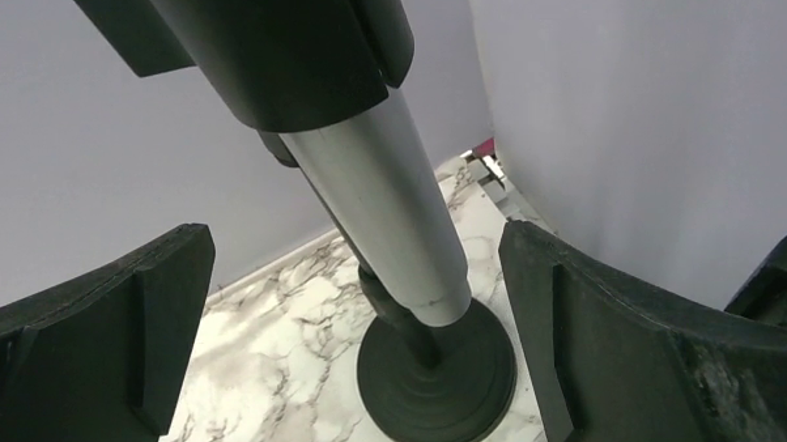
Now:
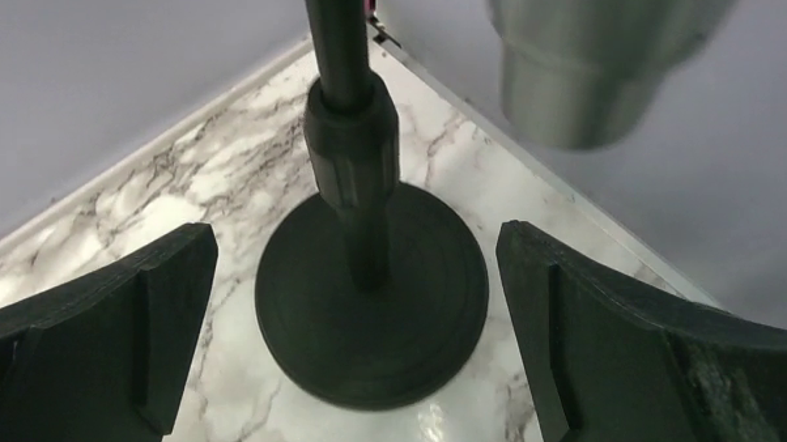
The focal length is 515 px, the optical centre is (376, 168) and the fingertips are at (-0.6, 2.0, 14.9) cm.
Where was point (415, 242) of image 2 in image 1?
[463, 342]
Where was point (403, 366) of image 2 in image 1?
[443, 422]
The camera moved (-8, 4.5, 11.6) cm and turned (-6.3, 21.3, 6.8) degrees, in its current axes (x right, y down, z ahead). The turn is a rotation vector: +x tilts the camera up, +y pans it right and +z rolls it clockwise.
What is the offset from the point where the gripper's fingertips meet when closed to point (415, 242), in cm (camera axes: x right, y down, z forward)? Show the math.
In image 1: (463, 342)
Lens distortion: small
Without the rotation = (463, 342) rotated by (6.3, -21.3, -6.8) degrees = (286, 281)
Shift in x = 286 − 415 = -129 px
Pixels from centre = 286 − 376 = -90 px
Depth = (focal length × move right − pixels from centre × move ahead) / shift = (515 × (-8) − (-90) × 11.6) / (-129) = (-4120 − (-1044)) / (-129) = -3076 / (-129) = 23.8 cm
Right of the camera = (x − centre x) × depth / focal length = (415 − 376) × 23.8 / 515 = 1.8 cm
Down from the camera = (y − centre y) × depth / focal length = (242 − 168) × 23.8 / 515 = 3.4 cm
Offset = (right, down, depth) − fingertips = (1.8, 3.4, 23.8) − (-0.6, 2.0, 14.9) = (2.4, 1.4, 8.9) cm
Between the fingers? no
